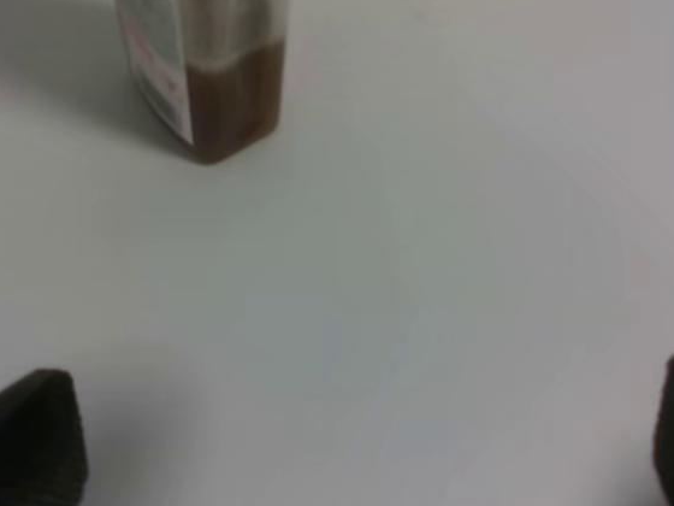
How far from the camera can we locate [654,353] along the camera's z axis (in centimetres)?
23.1

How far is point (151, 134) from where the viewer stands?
0.811ft

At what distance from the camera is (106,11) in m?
0.268

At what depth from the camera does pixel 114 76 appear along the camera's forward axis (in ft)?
0.836

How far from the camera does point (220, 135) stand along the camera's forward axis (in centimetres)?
22.9

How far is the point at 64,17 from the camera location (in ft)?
0.870

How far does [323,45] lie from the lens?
27.4 cm

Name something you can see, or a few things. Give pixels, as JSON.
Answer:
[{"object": "bottle", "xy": [185, 42]}, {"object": "drink", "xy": [238, 100]}]
